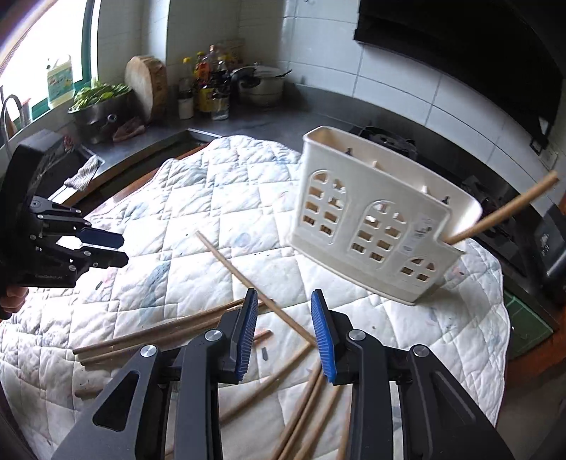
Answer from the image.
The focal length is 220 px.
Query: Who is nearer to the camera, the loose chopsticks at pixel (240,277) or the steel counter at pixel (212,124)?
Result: The loose chopsticks.
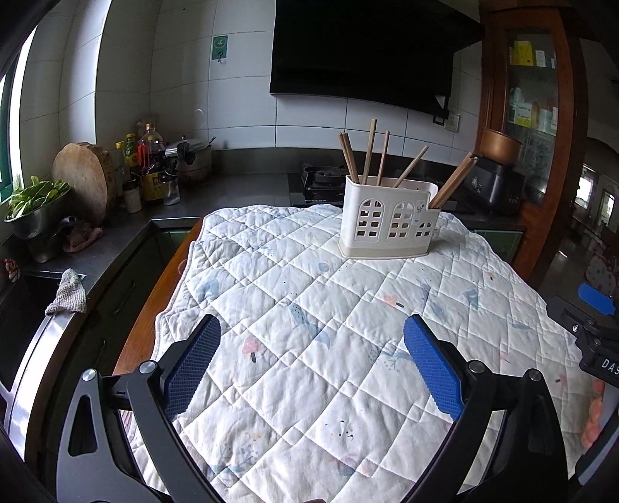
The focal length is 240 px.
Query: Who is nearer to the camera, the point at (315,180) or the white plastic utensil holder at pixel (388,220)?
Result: The white plastic utensil holder at pixel (388,220).
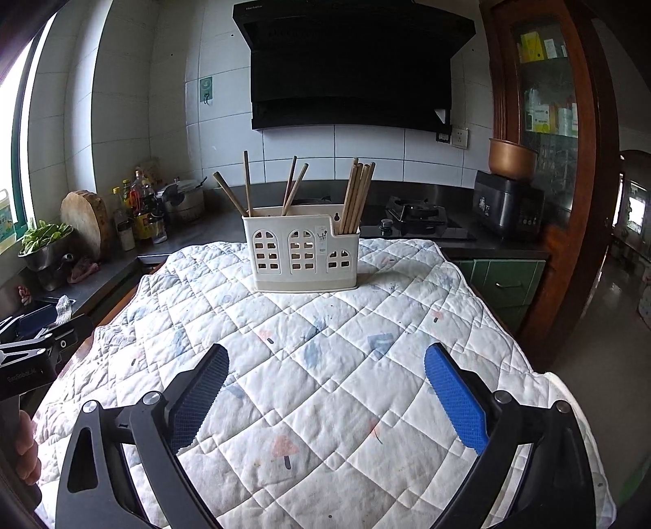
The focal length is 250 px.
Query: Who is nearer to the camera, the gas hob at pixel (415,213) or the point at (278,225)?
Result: The point at (278,225).
